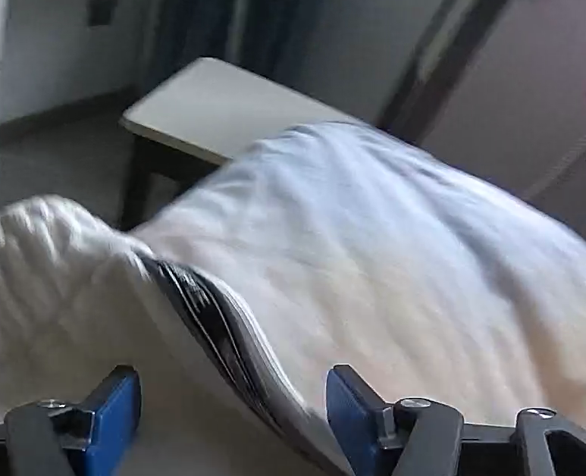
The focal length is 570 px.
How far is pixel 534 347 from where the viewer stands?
0.285 metres

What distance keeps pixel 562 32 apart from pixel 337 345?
1.410 metres

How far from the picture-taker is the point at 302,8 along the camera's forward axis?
1.645 m

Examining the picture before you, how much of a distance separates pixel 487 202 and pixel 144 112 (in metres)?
0.641

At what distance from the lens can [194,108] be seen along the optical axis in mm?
935

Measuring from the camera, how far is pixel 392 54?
163.9cm

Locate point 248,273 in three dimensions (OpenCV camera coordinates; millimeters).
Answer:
(-22, 18, 280)

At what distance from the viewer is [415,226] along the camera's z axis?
0.346 meters

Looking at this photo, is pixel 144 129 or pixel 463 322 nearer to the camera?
pixel 463 322

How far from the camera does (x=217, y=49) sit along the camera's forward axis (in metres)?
1.690

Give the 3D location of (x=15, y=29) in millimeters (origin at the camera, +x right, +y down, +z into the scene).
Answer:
(-716, -555, 1277)

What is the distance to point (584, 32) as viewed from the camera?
4.204ft

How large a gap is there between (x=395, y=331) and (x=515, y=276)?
10.5cm

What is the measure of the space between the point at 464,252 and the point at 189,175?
1.975 feet

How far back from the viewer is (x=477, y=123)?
1539mm

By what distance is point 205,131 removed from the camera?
2.890 ft

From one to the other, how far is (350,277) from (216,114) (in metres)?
0.710

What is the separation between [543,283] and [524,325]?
0.046 metres

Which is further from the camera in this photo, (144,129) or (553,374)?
(144,129)

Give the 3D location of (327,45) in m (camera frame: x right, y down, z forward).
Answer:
(0.117, -0.620, 1.744)
